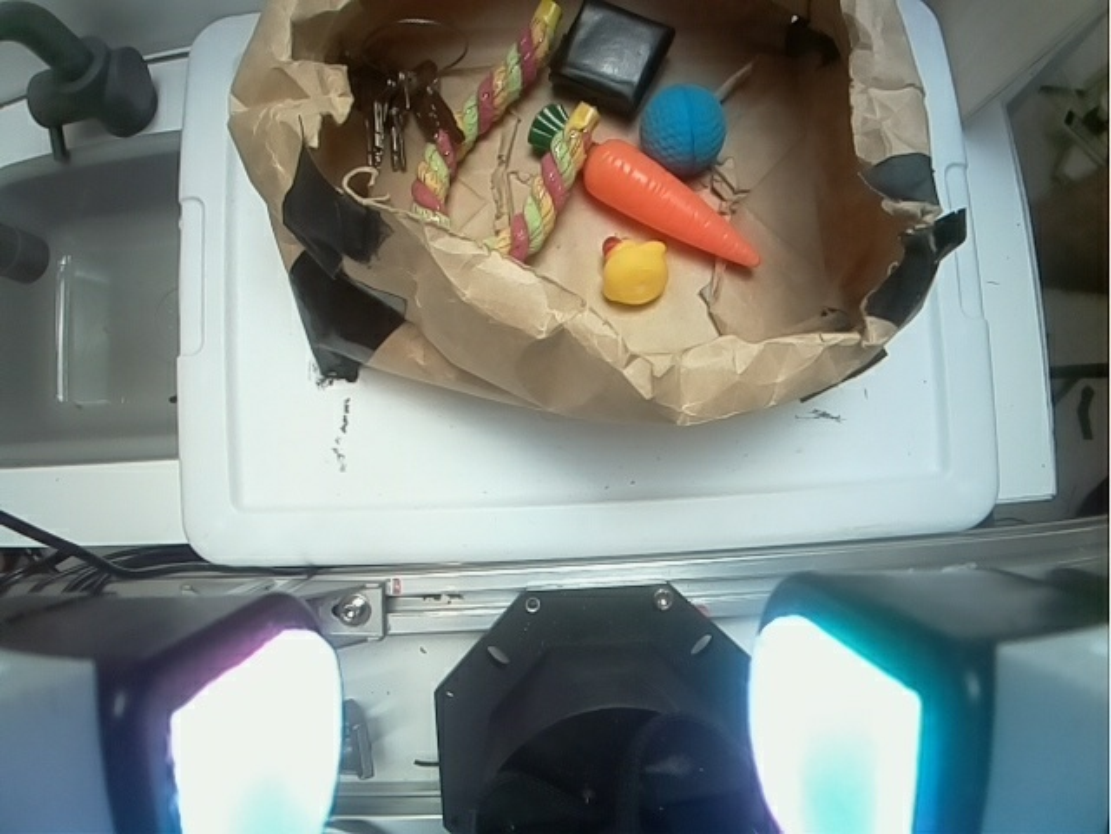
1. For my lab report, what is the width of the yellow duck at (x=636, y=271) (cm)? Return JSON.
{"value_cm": 3.1}
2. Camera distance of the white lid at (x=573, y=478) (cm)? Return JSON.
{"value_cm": 28.1}
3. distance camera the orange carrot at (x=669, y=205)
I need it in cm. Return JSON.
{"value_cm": 27.0}
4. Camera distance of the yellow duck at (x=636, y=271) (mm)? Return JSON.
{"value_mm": 271}
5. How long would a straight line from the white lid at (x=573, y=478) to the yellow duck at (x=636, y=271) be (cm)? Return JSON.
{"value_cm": 10.3}
